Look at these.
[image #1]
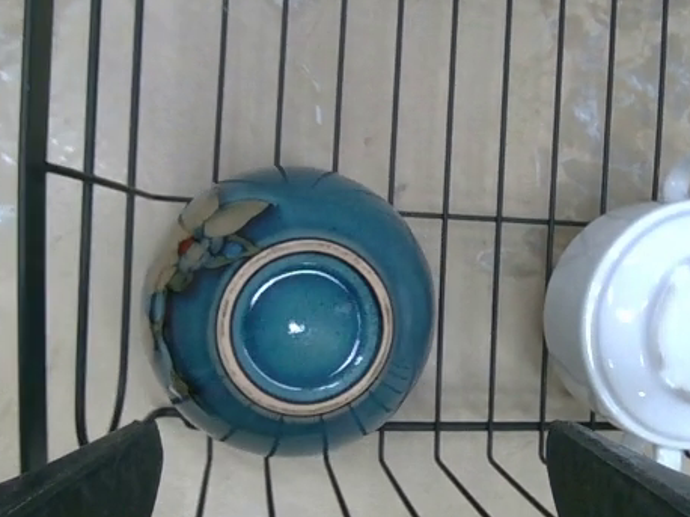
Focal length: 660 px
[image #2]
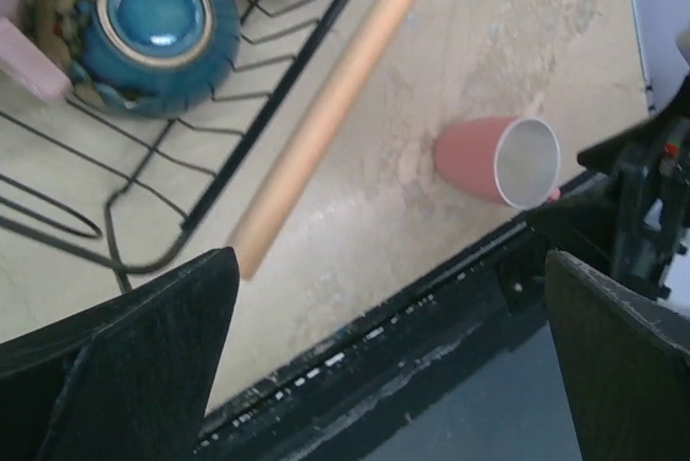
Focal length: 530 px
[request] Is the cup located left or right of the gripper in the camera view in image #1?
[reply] Right.
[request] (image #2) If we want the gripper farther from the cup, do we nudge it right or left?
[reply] Left.
